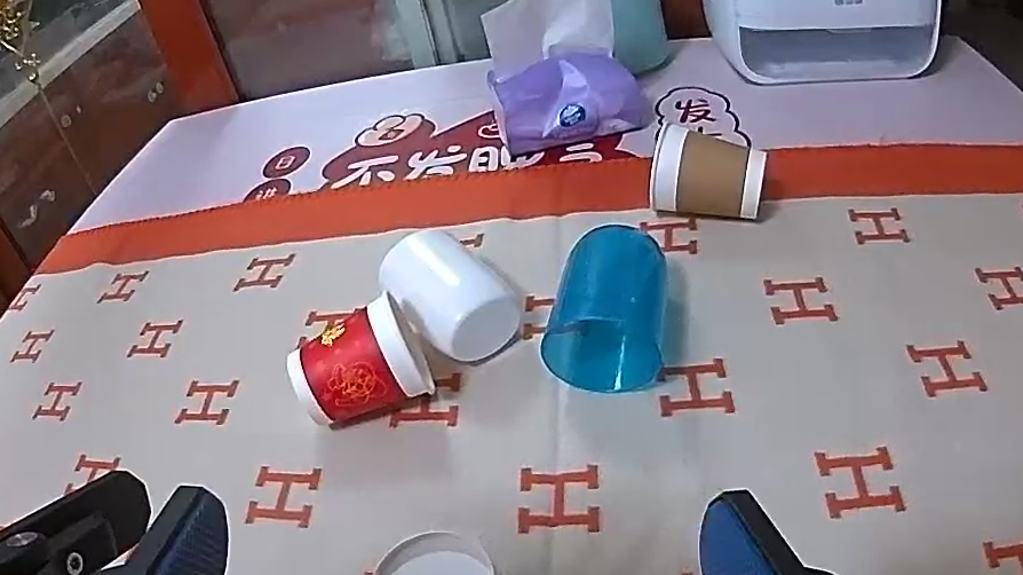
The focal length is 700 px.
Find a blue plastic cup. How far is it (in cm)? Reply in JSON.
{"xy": [601, 343], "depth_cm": 44.9}
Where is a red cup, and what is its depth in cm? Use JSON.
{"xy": [365, 363], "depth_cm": 43.4}
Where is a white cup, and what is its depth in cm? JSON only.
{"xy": [442, 285], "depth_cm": 47.2}
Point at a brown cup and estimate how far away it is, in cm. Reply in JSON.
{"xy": [696, 172], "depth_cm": 51.4}
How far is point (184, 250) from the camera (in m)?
0.693
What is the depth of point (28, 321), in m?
0.675
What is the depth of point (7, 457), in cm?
52.0
